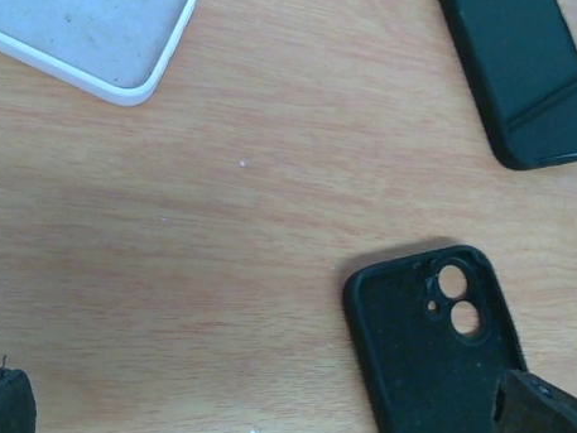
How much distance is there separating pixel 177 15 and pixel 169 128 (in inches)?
2.14

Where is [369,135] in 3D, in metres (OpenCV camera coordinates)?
(0.039, -0.039, 0.245)

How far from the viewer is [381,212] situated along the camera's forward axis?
23.5cm

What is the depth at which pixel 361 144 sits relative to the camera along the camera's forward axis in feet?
0.80

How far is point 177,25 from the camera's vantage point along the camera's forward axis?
21.6 centimetres

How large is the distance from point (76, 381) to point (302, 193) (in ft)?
0.39

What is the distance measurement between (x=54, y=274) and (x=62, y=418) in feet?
0.17

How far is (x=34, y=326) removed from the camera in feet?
0.56

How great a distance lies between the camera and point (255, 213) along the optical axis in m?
0.21

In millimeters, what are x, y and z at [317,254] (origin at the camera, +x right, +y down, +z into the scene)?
(13, 17, 218)

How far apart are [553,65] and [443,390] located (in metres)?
0.20

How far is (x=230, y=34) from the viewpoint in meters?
0.23

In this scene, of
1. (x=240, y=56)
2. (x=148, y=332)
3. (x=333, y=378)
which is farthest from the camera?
(x=240, y=56)

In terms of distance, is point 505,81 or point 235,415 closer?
point 235,415

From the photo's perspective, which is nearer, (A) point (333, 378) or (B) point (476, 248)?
(A) point (333, 378)

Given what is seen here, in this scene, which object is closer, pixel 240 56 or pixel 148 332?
pixel 148 332

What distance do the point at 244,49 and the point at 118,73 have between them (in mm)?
61

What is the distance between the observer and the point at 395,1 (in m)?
0.28

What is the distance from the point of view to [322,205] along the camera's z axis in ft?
0.74

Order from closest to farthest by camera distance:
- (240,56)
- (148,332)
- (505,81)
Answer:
(148,332) < (240,56) < (505,81)

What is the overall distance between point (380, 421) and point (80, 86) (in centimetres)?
18.6

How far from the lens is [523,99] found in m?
0.27

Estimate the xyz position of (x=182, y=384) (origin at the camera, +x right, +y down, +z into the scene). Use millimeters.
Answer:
(-40, 64, 184)
